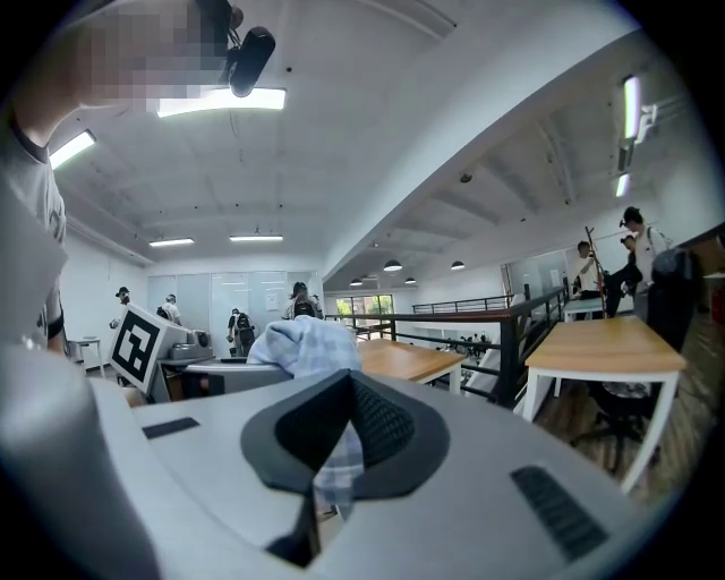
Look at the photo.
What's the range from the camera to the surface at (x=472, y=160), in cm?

100.8 centimeters.

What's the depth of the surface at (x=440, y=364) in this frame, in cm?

83.8 centimeters.

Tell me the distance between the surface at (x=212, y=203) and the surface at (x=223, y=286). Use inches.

85.4 inches.

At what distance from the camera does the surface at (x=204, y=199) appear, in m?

2.813 meters.

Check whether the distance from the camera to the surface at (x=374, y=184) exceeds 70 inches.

Yes.

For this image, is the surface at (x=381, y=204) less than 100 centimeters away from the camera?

No.

